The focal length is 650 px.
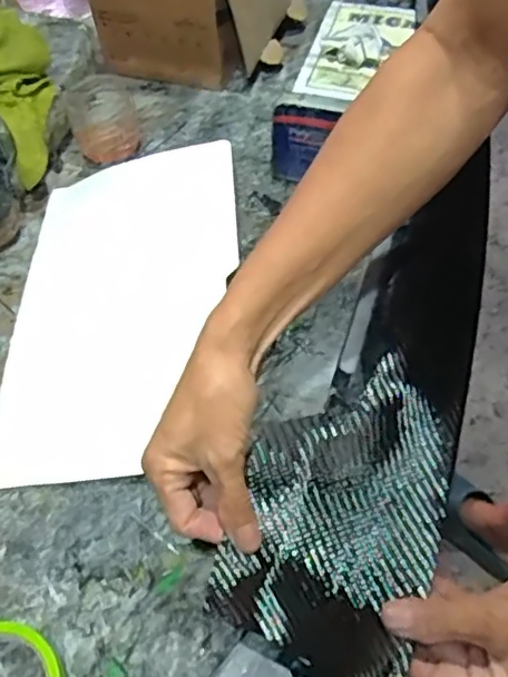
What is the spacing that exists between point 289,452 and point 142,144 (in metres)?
0.51

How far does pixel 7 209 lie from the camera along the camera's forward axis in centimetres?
66.4

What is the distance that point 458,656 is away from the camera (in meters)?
0.39

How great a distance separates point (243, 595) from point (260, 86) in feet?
2.25

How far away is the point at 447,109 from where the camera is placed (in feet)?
1.23

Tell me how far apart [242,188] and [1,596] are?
0.47m

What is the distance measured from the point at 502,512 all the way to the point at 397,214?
0.90 m

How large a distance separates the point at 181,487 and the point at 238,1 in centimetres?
63.5

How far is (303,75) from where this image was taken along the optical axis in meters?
0.67

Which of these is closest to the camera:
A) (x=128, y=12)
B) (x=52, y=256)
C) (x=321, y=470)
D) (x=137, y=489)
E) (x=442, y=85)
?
(x=442, y=85)

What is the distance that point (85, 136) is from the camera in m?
0.75

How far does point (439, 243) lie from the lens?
526 millimetres

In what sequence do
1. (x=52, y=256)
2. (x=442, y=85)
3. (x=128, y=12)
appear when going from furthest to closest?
1. (x=128, y=12)
2. (x=52, y=256)
3. (x=442, y=85)

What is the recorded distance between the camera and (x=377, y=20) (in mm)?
750

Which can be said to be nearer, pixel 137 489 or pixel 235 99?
pixel 137 489

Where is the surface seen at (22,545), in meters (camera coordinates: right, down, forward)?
(-0.179, 0.156, 0.507)

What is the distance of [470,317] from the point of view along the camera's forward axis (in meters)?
0.52

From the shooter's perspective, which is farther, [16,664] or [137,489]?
[137,489]

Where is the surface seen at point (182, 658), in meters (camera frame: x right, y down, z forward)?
(-0.050, 0.209, 0.457)

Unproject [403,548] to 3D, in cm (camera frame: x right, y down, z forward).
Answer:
(8.8, 12.3, 41.6)

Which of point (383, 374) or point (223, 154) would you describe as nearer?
point (383, 374)

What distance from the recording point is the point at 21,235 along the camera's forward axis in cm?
70.4

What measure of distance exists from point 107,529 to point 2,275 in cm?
31.4
